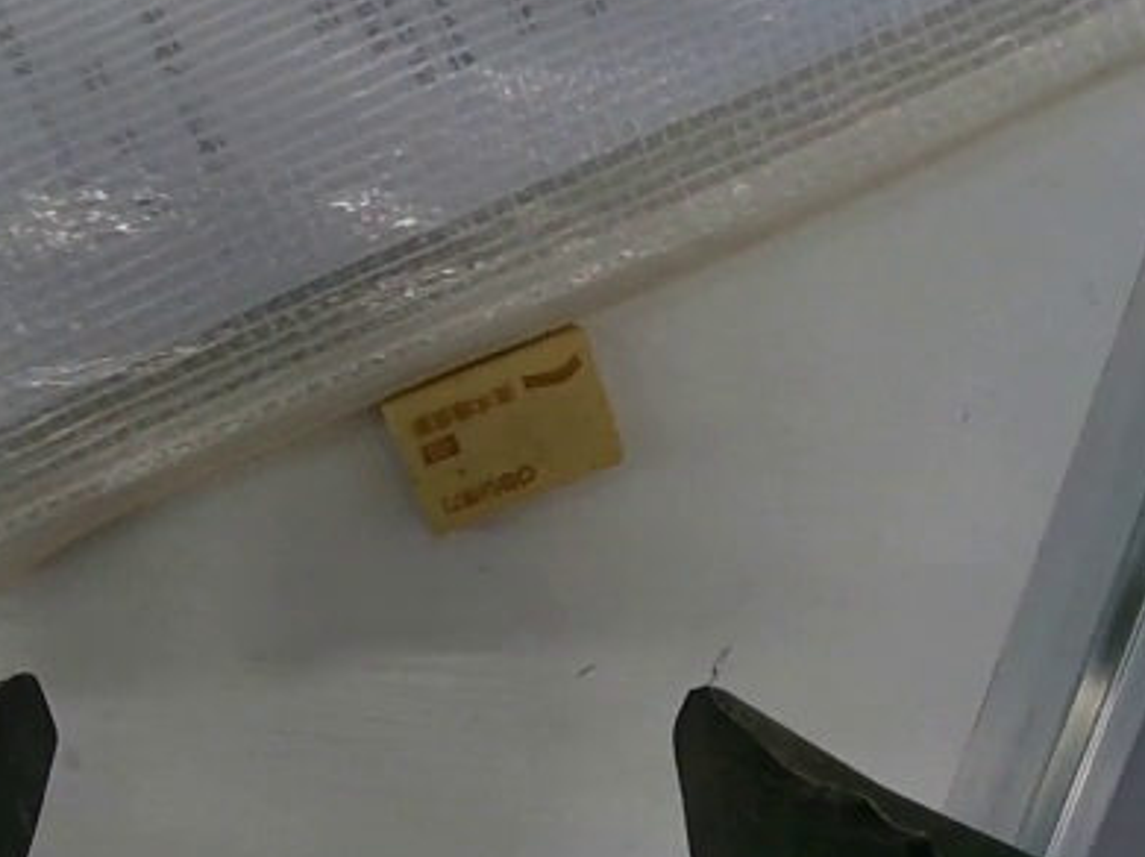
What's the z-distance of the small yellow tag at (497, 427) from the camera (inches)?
6.7 inches
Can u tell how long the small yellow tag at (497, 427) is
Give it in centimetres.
3.2 centimetres
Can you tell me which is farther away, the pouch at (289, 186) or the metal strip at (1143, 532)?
the metal strip
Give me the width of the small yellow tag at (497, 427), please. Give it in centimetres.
2.2 centimetres
